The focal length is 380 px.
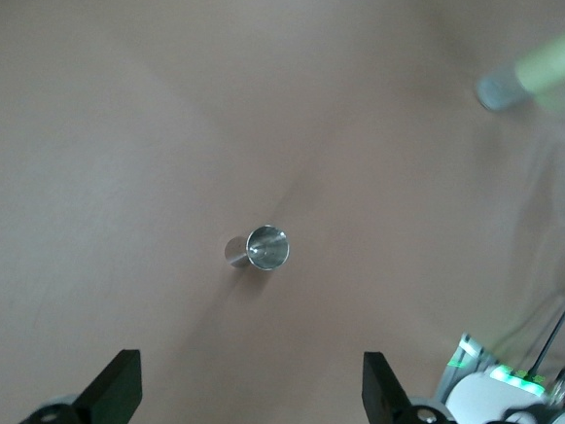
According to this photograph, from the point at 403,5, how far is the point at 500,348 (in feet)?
2.108

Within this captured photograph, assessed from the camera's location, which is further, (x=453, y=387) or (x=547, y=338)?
(x=547, y=338)

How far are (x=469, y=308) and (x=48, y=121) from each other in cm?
69.0

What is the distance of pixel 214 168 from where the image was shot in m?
0.513

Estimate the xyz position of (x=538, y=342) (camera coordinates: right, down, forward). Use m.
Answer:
(0.474, 0.243, 0.696)

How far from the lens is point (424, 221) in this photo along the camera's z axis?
638mm

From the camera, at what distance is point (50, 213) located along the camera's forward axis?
429mm

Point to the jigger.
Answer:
(260, 249)

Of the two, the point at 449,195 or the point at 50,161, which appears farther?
the point at 449,195

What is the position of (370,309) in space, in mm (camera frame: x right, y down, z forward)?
(134, 149, 572)

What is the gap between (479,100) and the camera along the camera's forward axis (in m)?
0.734

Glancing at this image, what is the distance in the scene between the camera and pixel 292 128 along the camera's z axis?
1.861 feet

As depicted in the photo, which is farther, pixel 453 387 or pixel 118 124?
pixel 453 387

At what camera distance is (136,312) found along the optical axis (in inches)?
17.65

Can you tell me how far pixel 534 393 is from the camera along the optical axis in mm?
549

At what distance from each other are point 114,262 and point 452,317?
0.532 metres

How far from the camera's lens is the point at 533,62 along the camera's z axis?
63.5cm

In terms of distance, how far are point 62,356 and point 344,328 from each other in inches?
14.34
